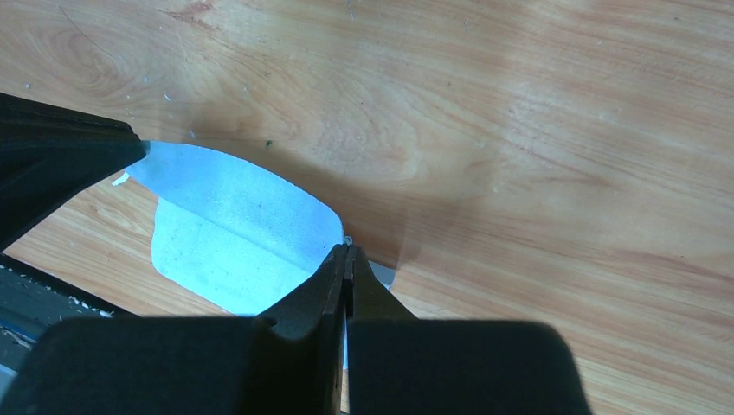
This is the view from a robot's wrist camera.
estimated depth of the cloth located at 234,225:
0.191 metres
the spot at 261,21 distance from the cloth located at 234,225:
0.098 metres
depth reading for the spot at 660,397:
0.171 metres
